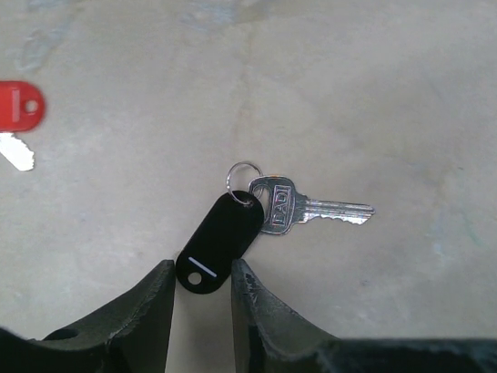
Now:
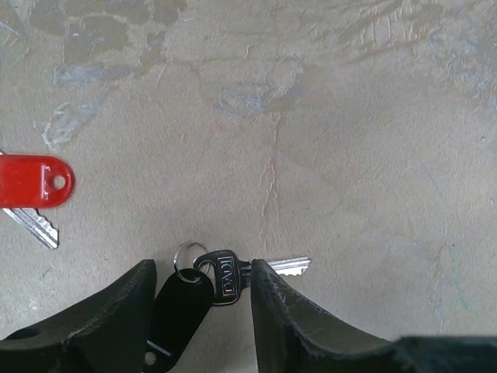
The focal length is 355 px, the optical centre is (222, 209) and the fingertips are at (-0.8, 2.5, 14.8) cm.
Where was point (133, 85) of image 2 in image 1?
[98, 5]
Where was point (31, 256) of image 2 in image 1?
[9, 177]
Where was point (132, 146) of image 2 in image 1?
[98, 68]
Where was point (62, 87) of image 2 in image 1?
[31, 12]
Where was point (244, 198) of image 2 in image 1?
[212, 117]
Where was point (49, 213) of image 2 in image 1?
[24, 137]
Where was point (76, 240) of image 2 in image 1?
[48, 162]
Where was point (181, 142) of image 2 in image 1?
[146, 61]
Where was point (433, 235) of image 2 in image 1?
[435, 157]
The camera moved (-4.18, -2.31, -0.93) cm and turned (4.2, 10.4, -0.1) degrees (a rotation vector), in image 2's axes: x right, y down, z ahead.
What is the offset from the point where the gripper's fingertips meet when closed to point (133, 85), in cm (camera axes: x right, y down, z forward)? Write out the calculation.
In image 1: (98, 5)
Lens distortion: small
Without the rotation = (98, 5) rotated by (-4.2, -10.4, 0.1) degrees = (27, 23)
Disparity in x = 27 − 133 = -106 px
Pixels from centre = 27 − 222 = -195 px
Depth = (focal length × move right − pixels from centre × move ahead) ÷ disparity = (355 × (-4.18) − (-195) × (-0.93)) ÷ (-106) = (-1483.9 − 181.35) ÷ (-106) = -1665.25 ÷ (-106) = 15.7 cm
Right of the camera = (x − centre x) × depth ÷ focal length = (133 − 222) × 15.7 ÷ 355 = -3.9 cm
Down from the camera = (y − centre y) × depth ÷ focal length = (85 − 209) × 15.7 ÷ 355 = -5.5 cm
Offset = (right, down, depth) − fingertips = (-3.9, -5.5, 15.7) − (-0.8, 2.5, 14.8) = (-3.1, -8.0, 0.9) cm
If I closed now, would that point be between the fingertips? no
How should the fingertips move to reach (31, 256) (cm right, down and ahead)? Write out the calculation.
In image 1: (9, 177)
Lens distortion: small
Without the rotation = (9, 177) rotated by (-4.2, -10.4, 0.1) degrees = (-89, 200)
Disparity in x = -89 − 31 = -120 px
Pixels from centre = -89 − 222 = -311 px
Depth = (focal length × move right − pixels from centre × move ahead) ÷ disparity = (355 × (-4.18) − (-311) × (-0.93)) ÷ (-120) = (-1483.9 − 289.23) ÷ (-120) = -1773.13 ÷ (-120) = 14.8 cm
Right of the camera = (x − centre x) × depth ÷ focal length = (31 − 222) × 14.8 ÷ 355 = -8.0 cm
Down from the camera = (y − centre y) × depth ÷ focal length = (256 − 209) × 14.8 ÷ 355 = 2.0 cm
Offset = (right, down, depth) − fingertips = (-8.0, 2.0, 14.8) − (-0.8, 2.5, 14.8) = (-7.2, -0.5, 0.0) cm
If I closed now, would that point be between the fingertips? no
